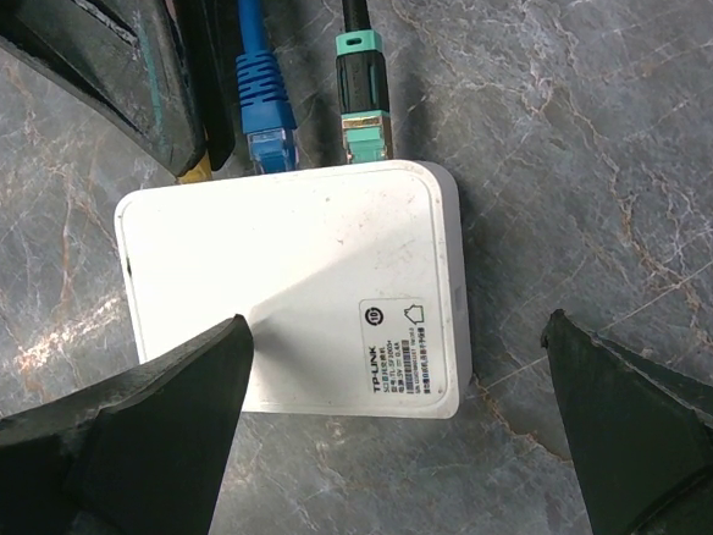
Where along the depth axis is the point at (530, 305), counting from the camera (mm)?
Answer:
About 152 millimetres from the camera.
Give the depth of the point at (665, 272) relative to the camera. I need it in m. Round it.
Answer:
Somewhere near 0.14 metres.
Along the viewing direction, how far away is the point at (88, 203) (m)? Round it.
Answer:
It's 0.21 metres away.
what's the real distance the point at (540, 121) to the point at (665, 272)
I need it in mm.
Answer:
55 millimetres
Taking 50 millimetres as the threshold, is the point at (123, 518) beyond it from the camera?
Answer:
Yes.
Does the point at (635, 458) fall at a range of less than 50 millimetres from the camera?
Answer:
No.
